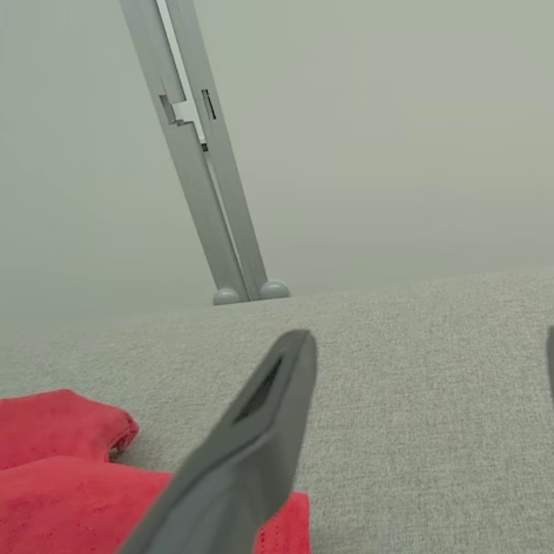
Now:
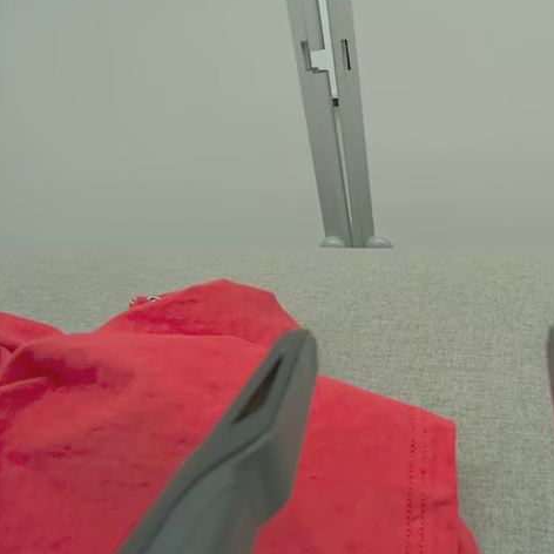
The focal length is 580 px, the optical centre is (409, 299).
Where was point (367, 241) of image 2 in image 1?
[261, 288]
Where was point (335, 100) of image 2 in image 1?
[203, 145]
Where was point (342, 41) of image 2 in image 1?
[203, 91]
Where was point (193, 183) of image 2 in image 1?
[67, 252]
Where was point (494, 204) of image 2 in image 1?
[384, 235]
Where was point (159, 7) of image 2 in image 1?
[3, 74]
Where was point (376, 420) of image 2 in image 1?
hidden
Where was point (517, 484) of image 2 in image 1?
[383, 548]
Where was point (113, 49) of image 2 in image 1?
out of view
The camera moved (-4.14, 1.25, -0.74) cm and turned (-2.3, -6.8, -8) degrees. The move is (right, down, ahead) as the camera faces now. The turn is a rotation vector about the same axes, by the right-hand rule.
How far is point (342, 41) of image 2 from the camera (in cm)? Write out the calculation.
Match in image 1: (203, 91)
Lens distortion: small
Without the rotation = (203, 91) rotated by (2.3, 6.8, 8) degrees = (307, 50)
Parallax in x = 307 - 342 = -35 px
Pixels from centre = 307 - 409 = -102 px
Depth = (focal length * move right - pixels from centre * move ahead) / parallax = (580 * (-4.14) - (-102) * (-0.74)) / (-35) = (-2401.2 - 75.48) / (-35) = -2476.68 / (-35) = 70.8 cm
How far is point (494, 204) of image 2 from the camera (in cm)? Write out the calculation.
Match in image 1: (384, 235)
Lens distortion: small
Without the rotation = (384, 235) rotated by (2.3, 6.8, 8) degrees = (464, 213)
Parallax in x = 464 - 494 = -30 px
Pixels from centre = 464 - 409 = 55 px
Depth = (focal length * move right - pixels from centre * move ahead) / parallax = (580 * (-4.14) - 55 * (-0.74)) / (-30) = (-2401.2 - (-40.7)) / (-30) = -2360.5 / (-30) = 78.7 cm
